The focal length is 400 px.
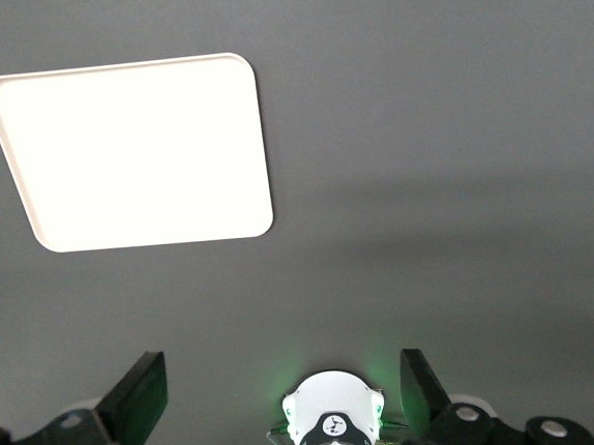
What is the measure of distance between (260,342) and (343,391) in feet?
0.55

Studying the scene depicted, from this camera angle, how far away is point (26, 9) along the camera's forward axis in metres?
0.53

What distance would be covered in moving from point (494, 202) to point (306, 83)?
12.86 inches

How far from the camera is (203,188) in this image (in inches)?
23.79

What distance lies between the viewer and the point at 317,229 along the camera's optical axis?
620 mm

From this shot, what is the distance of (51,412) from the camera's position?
78.7 centimetres

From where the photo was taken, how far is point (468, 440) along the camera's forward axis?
0.09m

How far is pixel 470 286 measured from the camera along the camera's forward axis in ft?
2.12

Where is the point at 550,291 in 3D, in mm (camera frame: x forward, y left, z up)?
(641, -415, -113)

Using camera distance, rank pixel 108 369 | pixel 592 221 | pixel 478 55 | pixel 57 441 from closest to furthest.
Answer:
pixel 57 441, pixel 478 55, pixel 592 221, pixel 108 369

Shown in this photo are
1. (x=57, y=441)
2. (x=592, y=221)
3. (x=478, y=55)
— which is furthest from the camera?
(x=592, y=221)

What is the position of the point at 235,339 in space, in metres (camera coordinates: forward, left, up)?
(0.703, 0.107, -0.205)

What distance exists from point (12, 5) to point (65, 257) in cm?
36.0

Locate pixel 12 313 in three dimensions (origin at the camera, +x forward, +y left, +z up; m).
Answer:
(0.702, 0.489, -0.156)

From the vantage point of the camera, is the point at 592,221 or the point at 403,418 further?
the point at 403,418

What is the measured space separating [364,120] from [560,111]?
0.27 meters

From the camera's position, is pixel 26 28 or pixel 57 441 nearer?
pixel 57 441

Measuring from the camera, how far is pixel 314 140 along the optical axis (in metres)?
0.57

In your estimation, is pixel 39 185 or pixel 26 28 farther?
pixel 39 185

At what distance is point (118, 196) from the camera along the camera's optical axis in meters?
0.61

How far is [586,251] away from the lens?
613mm

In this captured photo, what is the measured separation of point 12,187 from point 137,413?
631 millimetres

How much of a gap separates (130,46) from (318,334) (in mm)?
523
